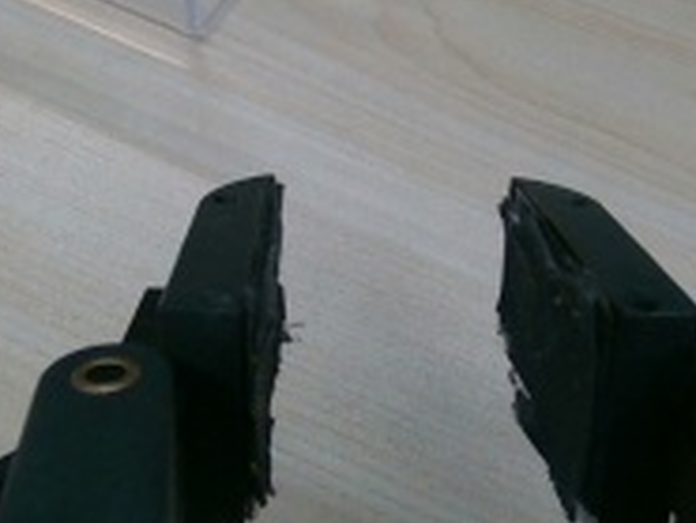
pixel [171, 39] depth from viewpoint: 7.4 inches
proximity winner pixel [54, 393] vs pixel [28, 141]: pixel [54, 393]
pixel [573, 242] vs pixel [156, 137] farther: pixel [156, 137]
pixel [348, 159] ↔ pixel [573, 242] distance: 3.9 inches
